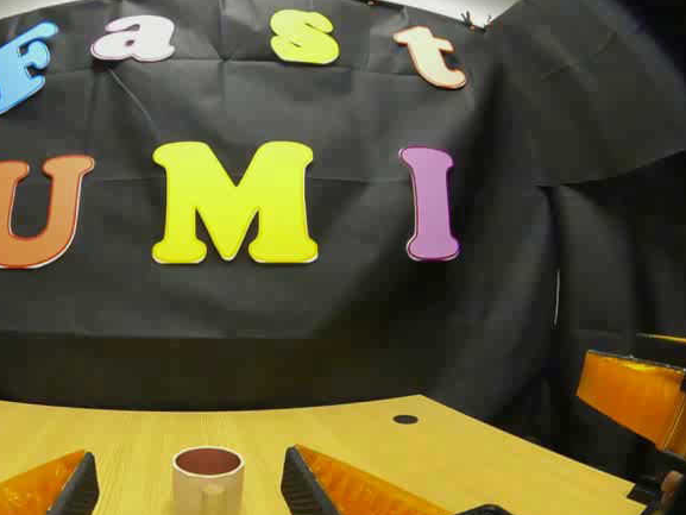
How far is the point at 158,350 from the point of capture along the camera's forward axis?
0.627 m

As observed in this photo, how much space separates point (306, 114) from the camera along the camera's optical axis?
0.837 meters

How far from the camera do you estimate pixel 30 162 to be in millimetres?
580

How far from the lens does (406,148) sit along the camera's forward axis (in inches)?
35.22

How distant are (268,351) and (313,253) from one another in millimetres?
240

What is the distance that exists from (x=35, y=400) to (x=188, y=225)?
51.7cm

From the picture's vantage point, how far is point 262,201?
75.6 centimetres

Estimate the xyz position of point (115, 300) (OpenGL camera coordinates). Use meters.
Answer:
(-0.418, -0.087, -0.610)

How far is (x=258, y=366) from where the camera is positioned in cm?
69.9

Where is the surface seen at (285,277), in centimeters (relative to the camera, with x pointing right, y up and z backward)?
(-11.3, -4.6, -75.0)

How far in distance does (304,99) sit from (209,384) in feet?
2.470

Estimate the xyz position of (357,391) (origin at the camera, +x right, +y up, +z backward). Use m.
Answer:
(0.046, -0.318, -0.777)

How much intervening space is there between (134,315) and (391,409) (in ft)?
1.855

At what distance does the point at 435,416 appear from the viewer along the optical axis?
70.9cm

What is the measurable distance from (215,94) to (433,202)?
0.561m

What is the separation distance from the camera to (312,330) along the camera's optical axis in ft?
2.466

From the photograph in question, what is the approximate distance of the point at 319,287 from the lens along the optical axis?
0.775 metres

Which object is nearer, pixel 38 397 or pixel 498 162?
pixel 38 397

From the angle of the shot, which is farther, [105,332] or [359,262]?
[359,262]

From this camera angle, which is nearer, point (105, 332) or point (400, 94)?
point (105, 332)

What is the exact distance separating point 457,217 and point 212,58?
717mm
